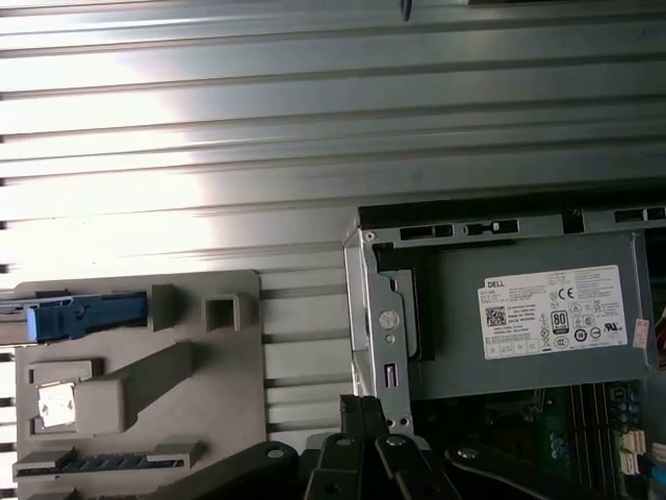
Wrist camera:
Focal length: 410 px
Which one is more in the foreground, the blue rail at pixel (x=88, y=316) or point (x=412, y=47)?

Looking at the blue rail at pixel (x=88, y=316) and point (x=412, y=47), the camera sits closer to the blue rail at pixel (x=88, y=316).

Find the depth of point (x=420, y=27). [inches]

Point (x=420, y=27) lies at roughly 15.2 inches from the camera.

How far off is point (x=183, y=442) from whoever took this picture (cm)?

Point (x=183, y=442) sits 36.0 centimeters from the camera.

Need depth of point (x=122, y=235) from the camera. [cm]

The camera is separated from point (x=122, y=235) by 37.4 centimeters.

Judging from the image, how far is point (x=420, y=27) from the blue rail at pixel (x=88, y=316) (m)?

Measured in 3D, the distance from point (x=420, y=27) to the blue rail at pixel (x=88, y=316) is 0.370 meters.

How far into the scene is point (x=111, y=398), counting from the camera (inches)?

The distance from the camera to point (x=111, y=398) is 8.8 inches.

